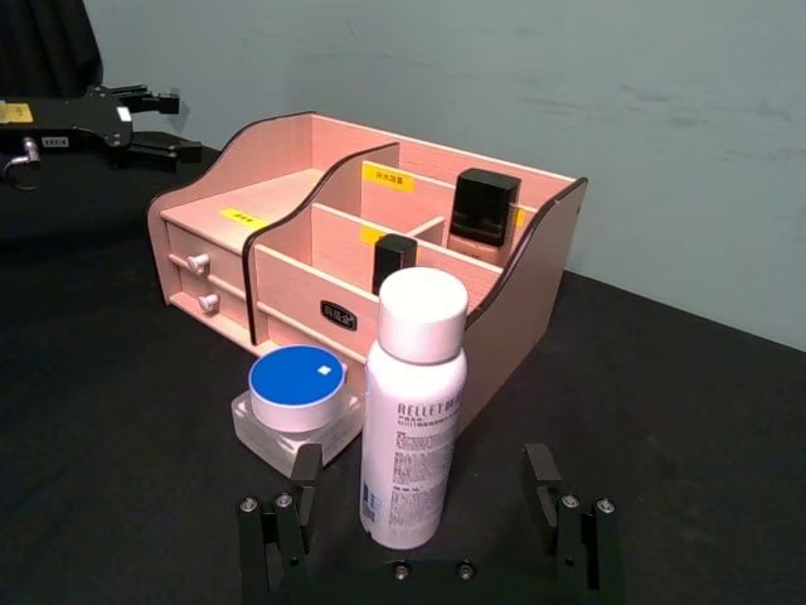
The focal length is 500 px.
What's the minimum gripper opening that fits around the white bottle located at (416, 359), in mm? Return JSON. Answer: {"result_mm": 40}
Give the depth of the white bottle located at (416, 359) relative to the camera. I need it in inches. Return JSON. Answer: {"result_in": 7.6}
